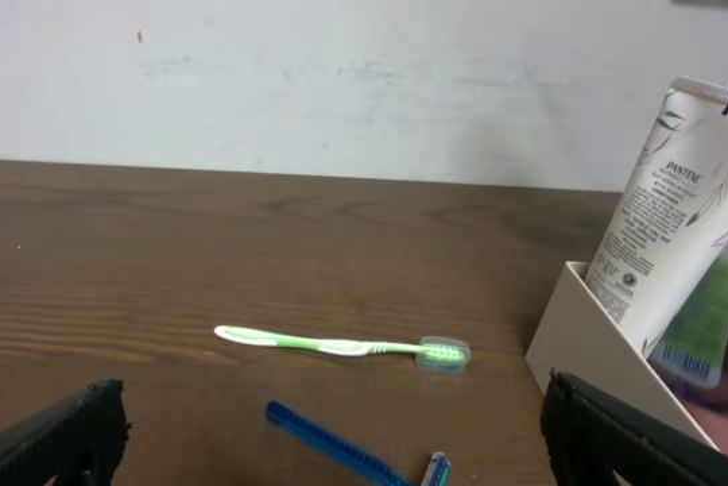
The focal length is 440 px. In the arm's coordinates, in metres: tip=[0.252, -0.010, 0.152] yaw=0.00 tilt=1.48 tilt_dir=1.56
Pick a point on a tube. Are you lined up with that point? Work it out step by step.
Tube: at (686, 203)
Going straight down, the gripper lands: below the picture
Offset right in the picture ≈ 0.178 m
Offset up in the picture ≈ 0.129 m
Picture right, in the arm's axes = (cos(yaw), sin(yaw)) = (cos(0.00), sin(0.00)) = (1.000, 0.000)
Picture up, in the arm's axes = (-sin(yaw), cos(yaw)) = (0.000, 1.000)
Move = offset right × picture right + offset up × picture up = 0.178 × (1.000, 0.000) + 0.129 × (0.000, 1.000) = (0.178, 0.129) m
Target = tip + move = (0.252, -0.010) + (0.178, 0.129) = (0.430, 0.119) m
Distance to move = √(0.178² + 0.129²) = 0.220 m
Lined up (within 0.02 m)? 0.220 ≥ 0.02, so no
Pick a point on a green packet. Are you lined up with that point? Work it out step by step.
Green packet: at (689, 351)
Going straight down, the gripper lands: below the picture
Offset right in the picture ≈ 0.205 m
Offset up in the picture ≈ 0.107 m
Picture right, in the arm's axes = (cos(yaw), sin(yaw)) = (cos(0.00), sin(0.00)) = (1.000, 0.000)
Picture up, in the arm's axes = (-sin(yaw), cos(yaw)) = (0.000, 1.000)
Move = offset right × picture right + offset up × picture up = 0.205 × (1.000, 0.000) + 0.107 × (0.000, 1.000) = (0.205, 0.107) m
Target = tip + move = (0.252, -0.010) + (0.205, 0.107) = (0.457, 0.097) m
Distance to move = √(0.205² + 0.107²) = 0.231 m
Lined up (within 0.02 m)? 0.231 ≥ 0.02, so no
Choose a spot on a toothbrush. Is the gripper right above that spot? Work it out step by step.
Toothbrush: at (239, 335)
Going straight down, the gripper lands: below the picture
Offset right in the picture ≈ -0.052 m
Offset up in the picture ≈ 0.190 m
Picture right, in the arm's axes = (cos(yaw), sin(yaw)) = (cos(0.00), sin(0.00)) = (1.000, 0.000)
Picture up, in the arm's axes = (-sin(yaw), cos(yaw)) = (0.000, 1.000)
Move = offset right × picture right + offset up × picture up = -0.052 × (1.000, 0.000) + 0.190 × (0.000, 1.000) = (-0.052, 0.190) m
Target = tip + move = (0.252, -0.010) + (-0.052, 0.190) = (0.200, 0.180) m
Distance to move = √((-0.052)² + 0.190²) = 0.197 m
Lined up (within 0.02 m)? 0.197 ≥ 0.02, so no
